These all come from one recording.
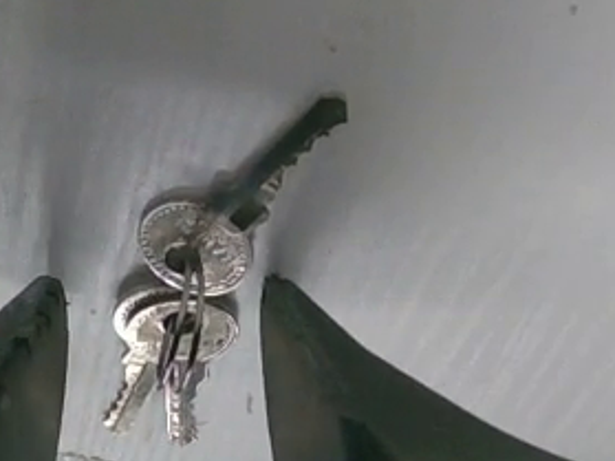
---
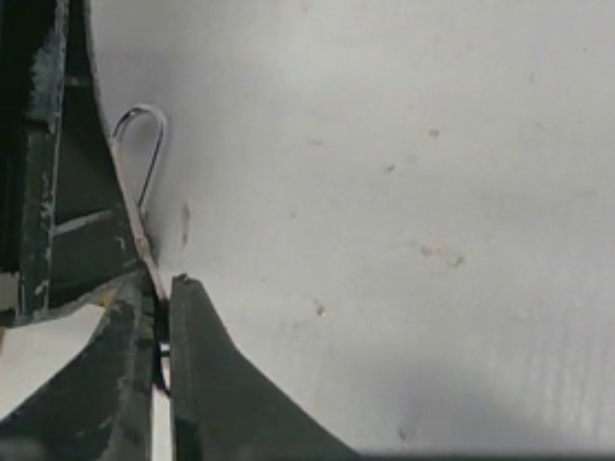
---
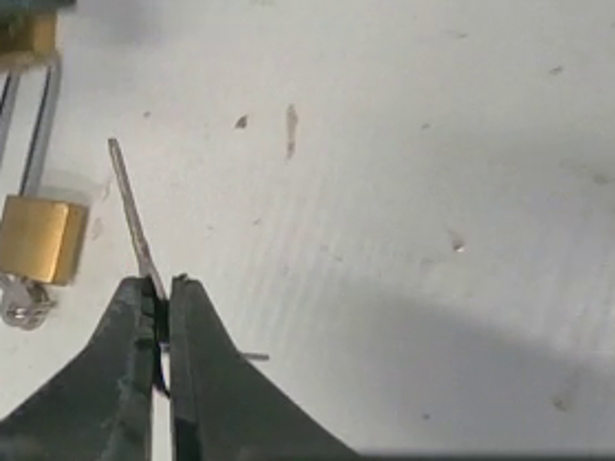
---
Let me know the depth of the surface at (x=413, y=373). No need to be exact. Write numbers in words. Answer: Twenty-two centimetres.
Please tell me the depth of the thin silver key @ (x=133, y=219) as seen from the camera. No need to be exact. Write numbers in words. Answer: Twenty-six centimetres.
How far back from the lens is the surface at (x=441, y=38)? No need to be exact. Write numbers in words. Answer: Twenty-three centimetres.
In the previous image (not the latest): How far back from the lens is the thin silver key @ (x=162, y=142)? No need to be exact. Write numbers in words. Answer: Thirty centimetres.
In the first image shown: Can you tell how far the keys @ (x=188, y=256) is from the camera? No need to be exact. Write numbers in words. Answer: Fifteen centimetres.
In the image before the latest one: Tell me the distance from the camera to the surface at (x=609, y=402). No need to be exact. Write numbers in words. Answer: Twenty-three centimetres.
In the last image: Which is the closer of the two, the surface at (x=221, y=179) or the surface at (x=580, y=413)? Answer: The surface at (x=580, y=413).
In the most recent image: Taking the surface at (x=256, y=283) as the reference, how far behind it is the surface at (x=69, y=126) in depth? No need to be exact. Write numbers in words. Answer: Four centimetres.
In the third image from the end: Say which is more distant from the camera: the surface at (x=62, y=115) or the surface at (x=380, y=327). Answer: The surface at (x=380, y=327).
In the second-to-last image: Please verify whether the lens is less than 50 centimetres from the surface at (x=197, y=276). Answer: Yes.
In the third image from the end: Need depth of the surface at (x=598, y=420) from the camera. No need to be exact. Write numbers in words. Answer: Eighteen centimetres.
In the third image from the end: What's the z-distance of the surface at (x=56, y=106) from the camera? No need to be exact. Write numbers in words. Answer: Thirteen centimetres.
